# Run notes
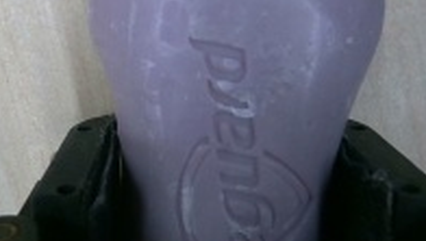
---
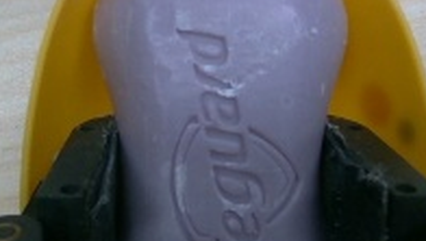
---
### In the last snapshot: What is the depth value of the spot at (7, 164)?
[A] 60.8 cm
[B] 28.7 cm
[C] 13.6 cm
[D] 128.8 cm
C

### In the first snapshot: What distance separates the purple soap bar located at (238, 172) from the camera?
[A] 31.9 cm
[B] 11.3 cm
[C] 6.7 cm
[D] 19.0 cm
C

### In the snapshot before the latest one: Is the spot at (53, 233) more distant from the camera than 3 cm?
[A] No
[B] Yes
B

